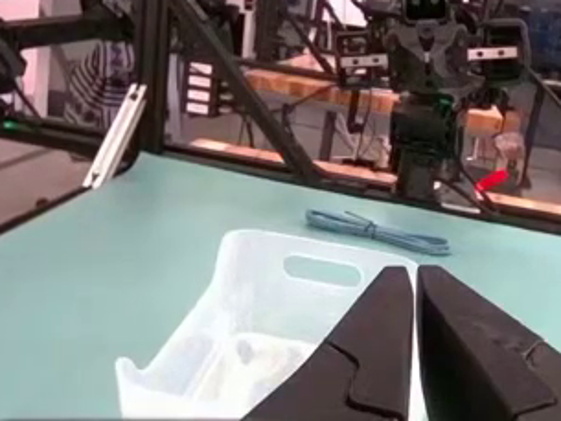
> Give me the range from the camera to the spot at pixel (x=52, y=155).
It's 843 millimetres away.
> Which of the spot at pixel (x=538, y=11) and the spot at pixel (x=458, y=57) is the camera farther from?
That's the spot at pixel (x=538, y=11).
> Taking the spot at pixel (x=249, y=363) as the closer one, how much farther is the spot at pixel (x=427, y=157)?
305 millimetres farther.
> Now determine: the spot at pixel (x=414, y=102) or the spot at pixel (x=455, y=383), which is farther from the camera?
That would be the spot at pixel (x=414, y=102).
